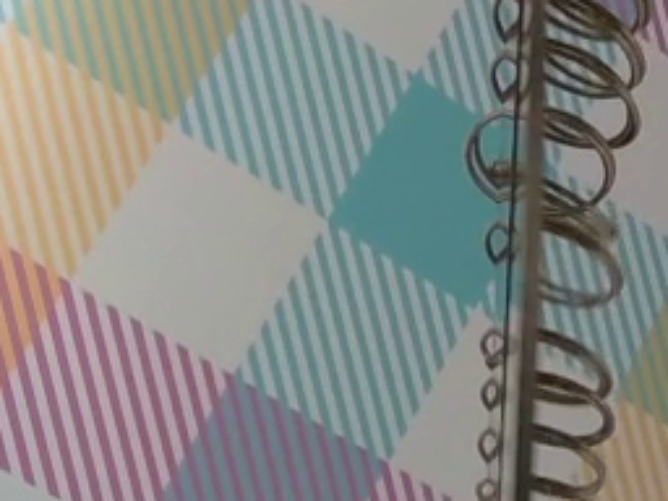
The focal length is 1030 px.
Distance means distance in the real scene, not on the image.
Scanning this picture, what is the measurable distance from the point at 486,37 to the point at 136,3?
176mm

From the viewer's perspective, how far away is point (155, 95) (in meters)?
0.512

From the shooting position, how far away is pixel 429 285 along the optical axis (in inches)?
20.53

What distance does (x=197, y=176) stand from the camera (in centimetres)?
51.3

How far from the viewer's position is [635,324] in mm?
531

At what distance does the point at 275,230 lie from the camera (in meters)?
0.515

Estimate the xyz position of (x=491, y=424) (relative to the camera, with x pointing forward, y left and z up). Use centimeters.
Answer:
(52.0, -8.1, -8.9)

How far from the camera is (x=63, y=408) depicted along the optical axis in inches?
19.70

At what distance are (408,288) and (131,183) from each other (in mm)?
143

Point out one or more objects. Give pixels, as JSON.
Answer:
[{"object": "keyring", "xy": [546, 251]}]

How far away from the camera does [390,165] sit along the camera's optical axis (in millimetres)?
523

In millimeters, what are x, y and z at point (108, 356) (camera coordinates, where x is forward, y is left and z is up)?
(504, 105, -50)

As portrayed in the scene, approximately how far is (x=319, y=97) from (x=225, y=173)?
0.060 m

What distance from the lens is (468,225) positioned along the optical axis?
1.723 feet

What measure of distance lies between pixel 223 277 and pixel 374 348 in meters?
0.082
